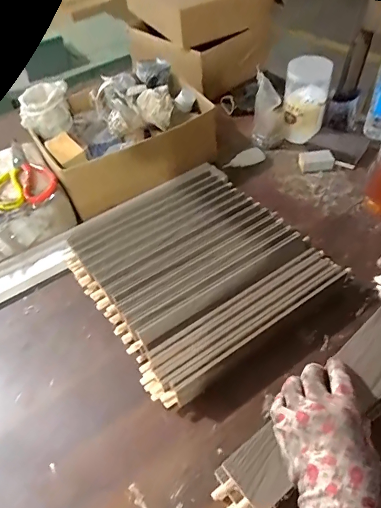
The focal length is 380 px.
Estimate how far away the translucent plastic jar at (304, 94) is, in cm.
78.3
